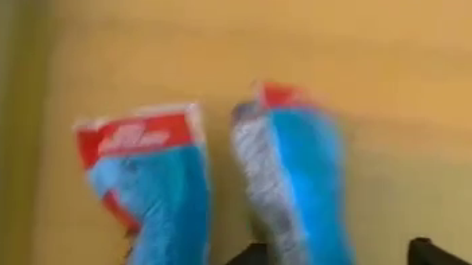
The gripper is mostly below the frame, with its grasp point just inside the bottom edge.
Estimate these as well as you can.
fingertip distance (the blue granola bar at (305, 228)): 10 mm
